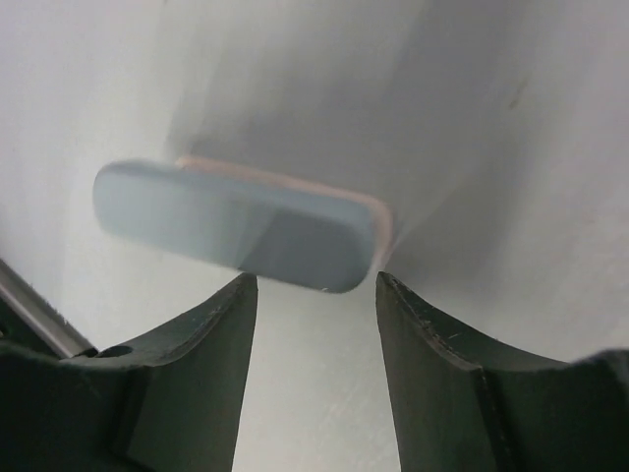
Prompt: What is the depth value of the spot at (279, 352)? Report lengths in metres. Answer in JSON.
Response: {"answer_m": 0.183}

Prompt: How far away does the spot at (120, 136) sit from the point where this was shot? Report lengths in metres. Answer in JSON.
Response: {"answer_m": 0.202}

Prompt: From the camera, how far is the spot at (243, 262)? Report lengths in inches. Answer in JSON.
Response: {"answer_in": 5.9}

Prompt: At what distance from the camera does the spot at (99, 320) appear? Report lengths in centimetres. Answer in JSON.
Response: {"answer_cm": 24.7}

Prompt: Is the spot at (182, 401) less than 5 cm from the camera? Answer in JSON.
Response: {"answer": false}

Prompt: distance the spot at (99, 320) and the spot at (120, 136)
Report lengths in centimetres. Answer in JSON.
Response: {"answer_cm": 12.2}

